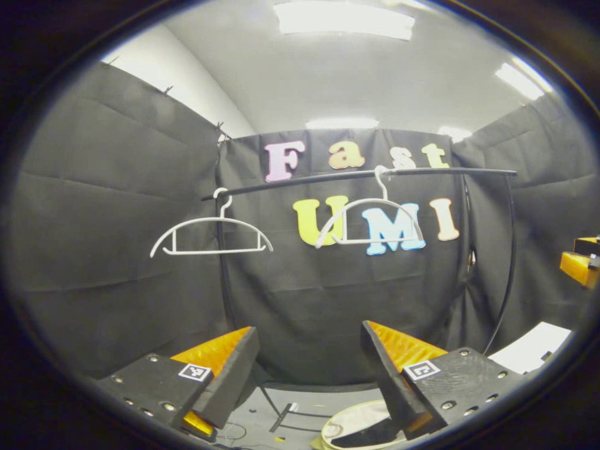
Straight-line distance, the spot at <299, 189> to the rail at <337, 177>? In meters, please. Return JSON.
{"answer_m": 0.80}

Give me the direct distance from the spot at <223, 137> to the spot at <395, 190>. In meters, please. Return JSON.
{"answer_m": 1.44}

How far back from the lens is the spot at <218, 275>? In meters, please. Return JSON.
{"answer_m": 1.09}

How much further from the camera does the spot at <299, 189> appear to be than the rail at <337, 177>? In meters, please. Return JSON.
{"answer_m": 0.79}

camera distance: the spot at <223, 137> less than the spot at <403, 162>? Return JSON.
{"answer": false}

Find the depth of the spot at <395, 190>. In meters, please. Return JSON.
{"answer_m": 1.18}

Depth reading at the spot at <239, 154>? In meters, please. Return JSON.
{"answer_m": 1.35}

